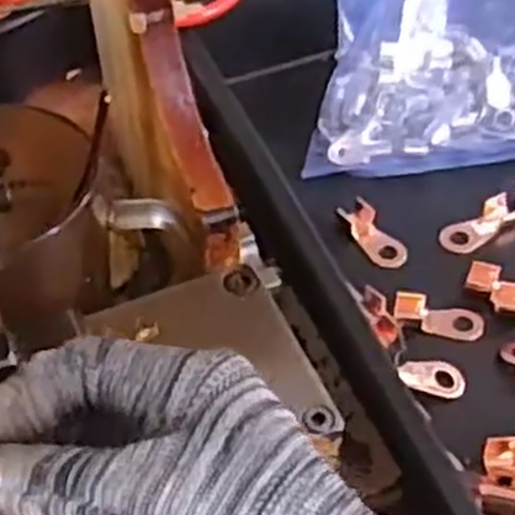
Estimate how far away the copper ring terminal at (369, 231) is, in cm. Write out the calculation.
Endpoints: (340, 207), (393, 269)
Actual size ~ 4.3 cm
Size in pixels = sqrt((393 - 340)**2 + (269 - 207)**2) = 82 px
Focal length ~ 910 px
Distance = focal length * actual size / size in pixels = 910 * 4.3 / 82 = 47.7 cm
